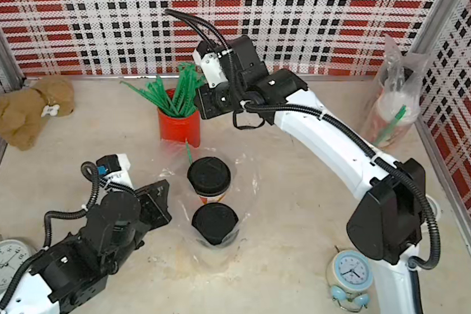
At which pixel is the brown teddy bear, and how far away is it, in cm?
(56, 94), 105.3 cm
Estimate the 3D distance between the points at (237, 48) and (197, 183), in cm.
28.5
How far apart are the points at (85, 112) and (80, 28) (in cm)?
23.6
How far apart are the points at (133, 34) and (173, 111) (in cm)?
30.2
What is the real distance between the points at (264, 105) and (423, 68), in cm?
45.5
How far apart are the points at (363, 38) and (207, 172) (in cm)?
67.3
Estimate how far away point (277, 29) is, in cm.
117.0
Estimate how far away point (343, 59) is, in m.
1.240
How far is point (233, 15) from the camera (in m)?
1.124
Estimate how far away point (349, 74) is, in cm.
126.3
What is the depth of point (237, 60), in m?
0.670
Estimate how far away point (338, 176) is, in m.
0.581
